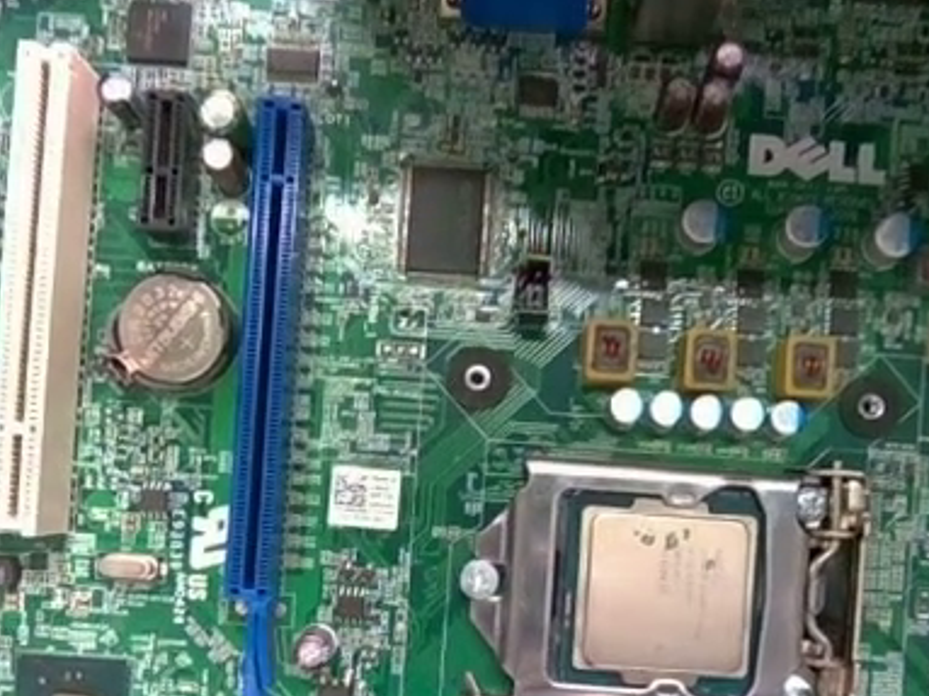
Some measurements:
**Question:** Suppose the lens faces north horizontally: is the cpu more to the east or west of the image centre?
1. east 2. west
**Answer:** 1. east

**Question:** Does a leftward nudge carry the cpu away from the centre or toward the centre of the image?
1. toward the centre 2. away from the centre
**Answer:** 1. toward the centre

